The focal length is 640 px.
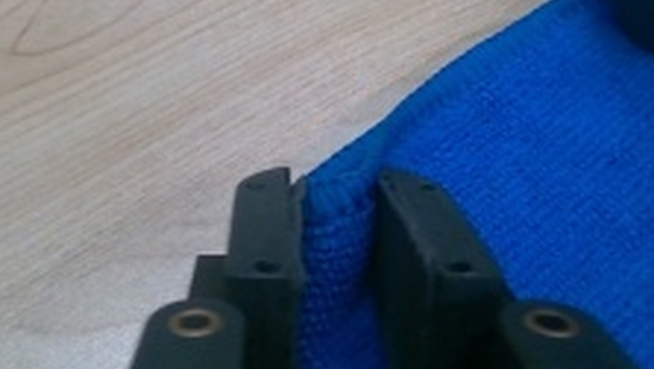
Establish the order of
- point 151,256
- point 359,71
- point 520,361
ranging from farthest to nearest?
1. point 359,71
2. point 151,256
3. point 520,361

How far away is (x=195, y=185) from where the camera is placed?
0.382ft

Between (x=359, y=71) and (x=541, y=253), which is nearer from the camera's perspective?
(x=541, y=253)

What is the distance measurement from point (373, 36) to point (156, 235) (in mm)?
64

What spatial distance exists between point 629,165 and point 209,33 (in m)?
0.08

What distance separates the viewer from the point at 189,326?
68 mm

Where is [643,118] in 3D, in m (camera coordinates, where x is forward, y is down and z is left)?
(0.121, -0.012, -0.057)

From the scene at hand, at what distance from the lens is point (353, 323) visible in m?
0.09

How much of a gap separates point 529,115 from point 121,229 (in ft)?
0.25

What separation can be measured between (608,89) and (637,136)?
0.037ft

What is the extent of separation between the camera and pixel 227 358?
63 millimetres

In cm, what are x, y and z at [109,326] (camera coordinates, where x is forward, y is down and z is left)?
(10.3, 2.4, 3.6)

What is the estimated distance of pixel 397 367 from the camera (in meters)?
0.08

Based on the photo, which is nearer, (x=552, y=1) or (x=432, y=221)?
(x=432, y=221)

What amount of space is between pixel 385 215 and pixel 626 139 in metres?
0.05

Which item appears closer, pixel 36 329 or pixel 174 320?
pixel 174 320

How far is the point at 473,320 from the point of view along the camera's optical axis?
0.07 m

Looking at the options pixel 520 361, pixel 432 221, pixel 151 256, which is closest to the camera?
pixel 520 361

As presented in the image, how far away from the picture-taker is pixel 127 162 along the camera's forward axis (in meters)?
0.12

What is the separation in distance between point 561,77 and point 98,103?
0.290 ft

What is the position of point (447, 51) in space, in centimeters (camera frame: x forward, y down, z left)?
(14.1, -2.9, -2.6)

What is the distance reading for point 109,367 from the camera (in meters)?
0.10

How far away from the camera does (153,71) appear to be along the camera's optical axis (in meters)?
0.13
